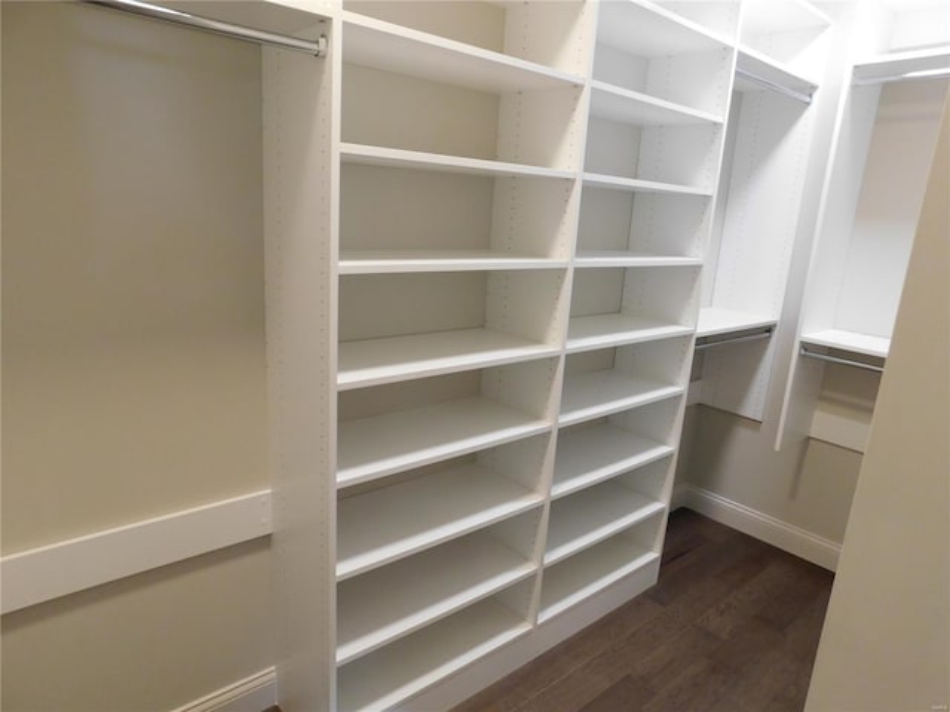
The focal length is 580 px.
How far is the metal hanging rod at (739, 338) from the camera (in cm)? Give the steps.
Edge pixels: (695, 344), (774, 330)
True size ≈ 39.4 cm
Size in the image = √((774 - 695)² + (344 - 330)²) = 80 px
Depth = focal length × true size / size in the image = 580 × 39.4 / 80 = 285.6 cm
